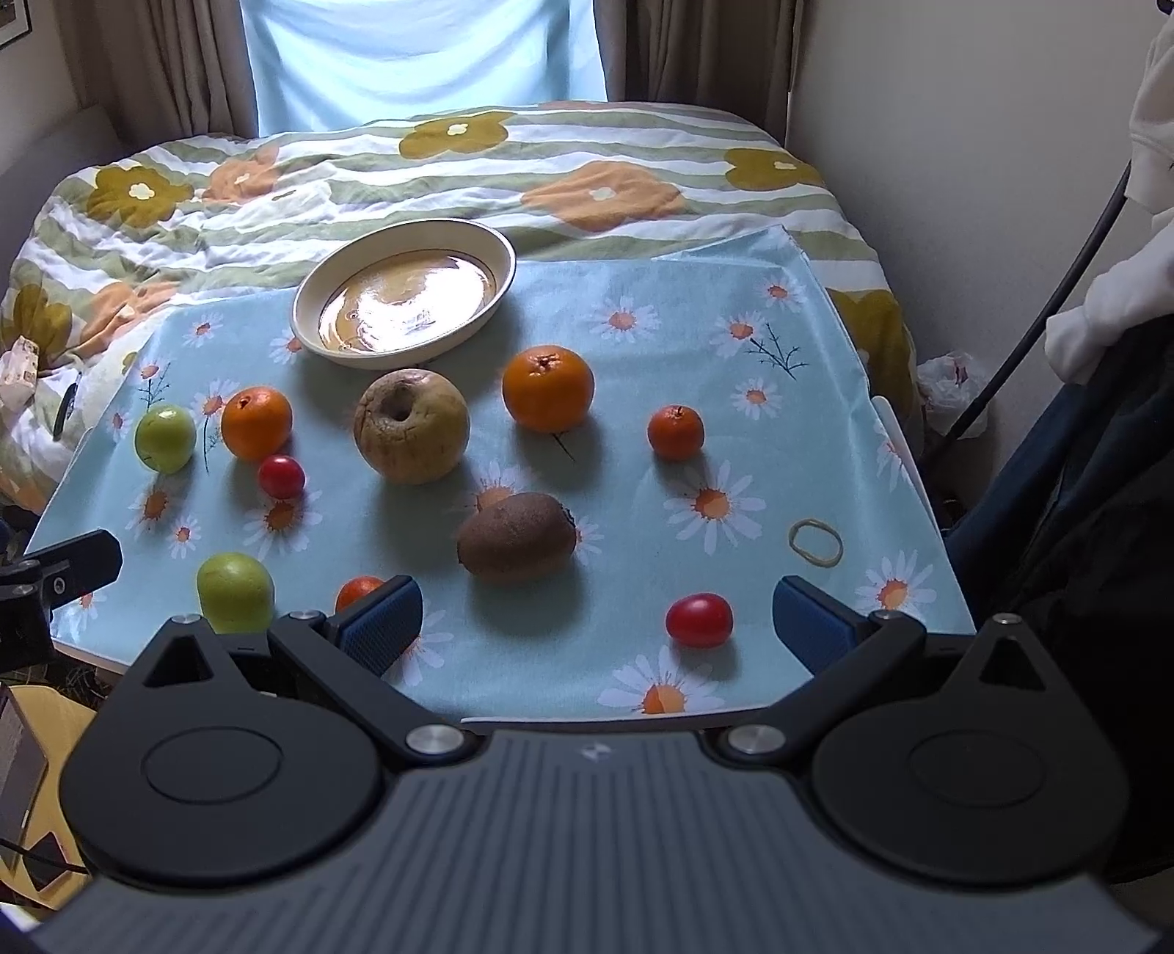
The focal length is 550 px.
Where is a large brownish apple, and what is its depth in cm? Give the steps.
Location: (409, 419)
Opposite edges: (412, 369), (412, 483)
Size in pixels = 483 − 369 = 114 px
True size ≈ 6.9 cm
Depth = focal length × true size ÷ size in pixels = 550 × 6.9 ÷ 114 = 33.3 cm
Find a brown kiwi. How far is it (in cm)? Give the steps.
Location: (523, 538)
Opposite edges: (458, 560), (572, 519)
Size in pixels = √((572 − 458)² + (560 − 519)²) = 121 px
True size ≈ 6.7 cm
Depth = focal length × true size ÷ size in pixels = 550 × 6.7 ÷ 121 = 30.5 cm
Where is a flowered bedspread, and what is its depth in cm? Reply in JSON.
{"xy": [193, 220], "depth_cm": 94.0}
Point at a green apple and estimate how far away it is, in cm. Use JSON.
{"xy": [165, 435], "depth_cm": 32.0}
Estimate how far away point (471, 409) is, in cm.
38.1
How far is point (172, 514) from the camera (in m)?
0.32
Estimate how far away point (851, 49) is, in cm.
89.1
